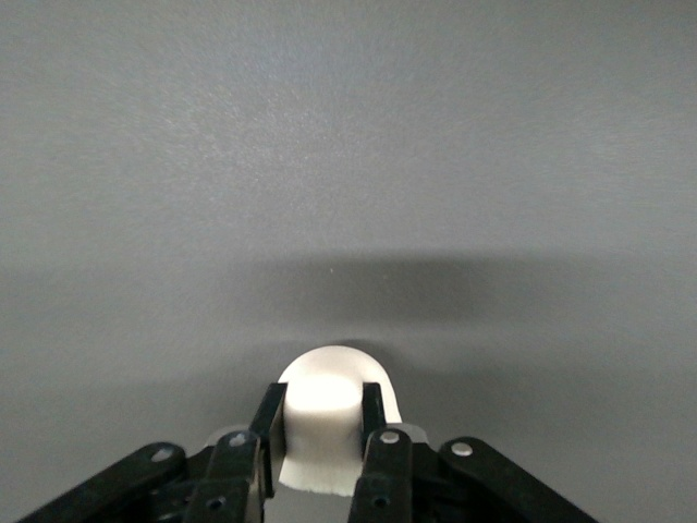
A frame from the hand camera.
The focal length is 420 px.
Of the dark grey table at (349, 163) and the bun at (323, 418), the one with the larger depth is the dark grey table.
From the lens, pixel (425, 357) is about 19.6 centimetres away.
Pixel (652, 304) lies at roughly 19.6 centimetres from the camera.
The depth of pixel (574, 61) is 18.1 centimetres.
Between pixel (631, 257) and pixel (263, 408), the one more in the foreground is pixel (263, 408).
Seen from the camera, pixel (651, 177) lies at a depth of 18.8 centimetres.
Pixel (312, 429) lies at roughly 14.3 centimetres from the camera.
